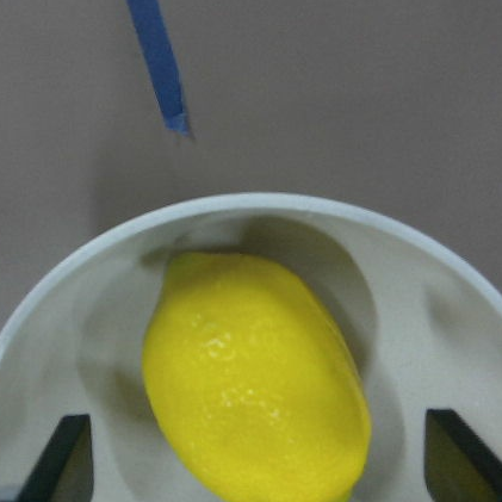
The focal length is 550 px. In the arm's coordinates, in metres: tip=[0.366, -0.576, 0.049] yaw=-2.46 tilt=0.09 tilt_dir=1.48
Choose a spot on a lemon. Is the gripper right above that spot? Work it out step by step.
Lemon: pixel (254, 380)
Going straight down, the gripper lands at: (254, 425)
Gap right in the picture: about 0.000 m
Gap up in the picture: about 0.019 m
Picture right, in the arm's axes = (cos(yaw), sin(yaw)) = (cos(-2.46), sin(-2.46)) = (-0.777, -0.630)
Picture up, in the arm's axes = (-sin(yaw), cos(yaw)) = (0.630, -0.777)
Move = gap right * picture right + gap up * picture up = 0.000 * (-0.777, -0.630) + 0.019 * (0.630, -0.777) = (0.012, -0.015) m
Target = tip + move = (0.366, -0.576) + (0.012, -0.015) = (0.378, -0.591) m
Distance to move = sqrt(0.012^2 + (-0.015)^2) = 0.019 m
Lined up (within 0.02 m)? 0.019 < 0.02, so yes
